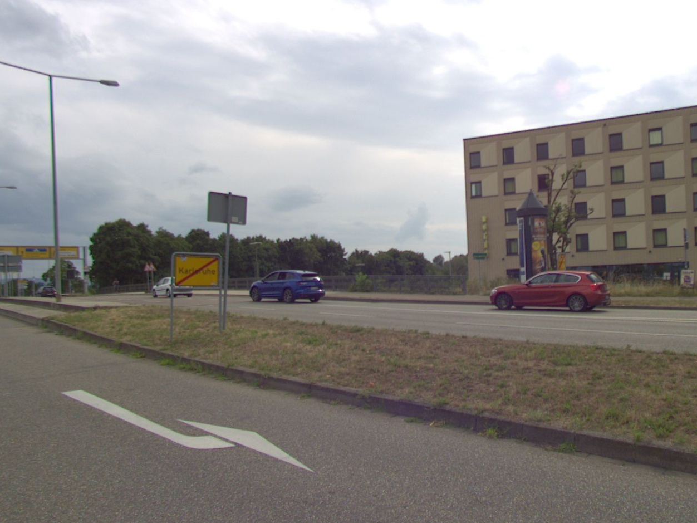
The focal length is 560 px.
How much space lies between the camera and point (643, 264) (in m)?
44.1

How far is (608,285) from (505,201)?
110 feet

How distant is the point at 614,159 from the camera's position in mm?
45384

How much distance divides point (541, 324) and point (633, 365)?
297 inches

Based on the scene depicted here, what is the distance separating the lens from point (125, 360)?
35.9 feet

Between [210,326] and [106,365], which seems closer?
[106,365]

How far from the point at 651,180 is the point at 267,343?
43.9 m

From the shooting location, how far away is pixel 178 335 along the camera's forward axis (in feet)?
39.5

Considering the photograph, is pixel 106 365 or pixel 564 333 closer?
pixel 106 365

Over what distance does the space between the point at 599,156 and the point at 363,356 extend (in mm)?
44449

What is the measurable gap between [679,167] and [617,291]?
106ft

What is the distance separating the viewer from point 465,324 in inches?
549

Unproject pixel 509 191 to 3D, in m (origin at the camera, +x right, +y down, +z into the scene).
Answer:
(14.96, -6.35, 50.40)

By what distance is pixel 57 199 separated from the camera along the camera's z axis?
2670 centimetres

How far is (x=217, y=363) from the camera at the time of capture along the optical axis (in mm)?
8989

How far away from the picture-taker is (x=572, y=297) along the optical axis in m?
18.3

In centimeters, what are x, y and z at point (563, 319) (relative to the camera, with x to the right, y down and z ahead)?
(622, 162, 1544)

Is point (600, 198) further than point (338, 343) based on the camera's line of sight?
Yes

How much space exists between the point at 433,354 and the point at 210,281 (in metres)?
5.67

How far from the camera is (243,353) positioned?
31.4ft

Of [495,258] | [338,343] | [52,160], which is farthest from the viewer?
[495,258]

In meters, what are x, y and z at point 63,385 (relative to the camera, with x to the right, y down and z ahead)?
(-3.99, 1.70, 8.32)

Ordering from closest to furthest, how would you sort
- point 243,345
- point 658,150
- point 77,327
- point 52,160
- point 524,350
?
1. point 524,350
2. point 243,345
3. point 77,327
4. point 52,160
5. point 658,150
